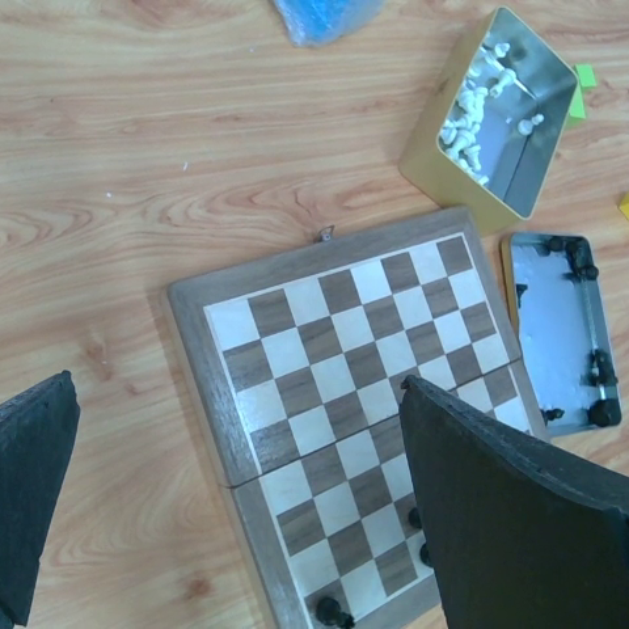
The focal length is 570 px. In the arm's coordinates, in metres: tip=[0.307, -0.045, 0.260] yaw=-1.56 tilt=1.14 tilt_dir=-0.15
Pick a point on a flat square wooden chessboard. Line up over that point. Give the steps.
Flat square wooden chessboard: at (346, 380)
Going straight down, the gripper lands at: (109, 421)
Gap right in the picture ≈ 0.169 m
Gap up in the picture ≈ 0.034 m
Picture right, in the arm's axes = (cos(yaw), sin(yaw)) = (cos(-1.56), sin(-1.56)) = (0.011, -1.000)
Picture up, in the arm's axes = (-sin(yaw), cos(yaw)) = (1.000, 0.011)
Move = gap right × picture right + gap up × picture up = 0.169 × (0.011, -1.000) + 0.034 × (1.000, 0.011) = (0.036, -0.169) m
New position = tip + move = (0.307, -0.045) + (0.036, -0.169) = (0.343, -0.214) m
Distance to move = √(0.036² + (-0.169)²) = 0.173 m
Lined up before the move (within 0.02 m)? 0.173 ≥ 0.02, so no
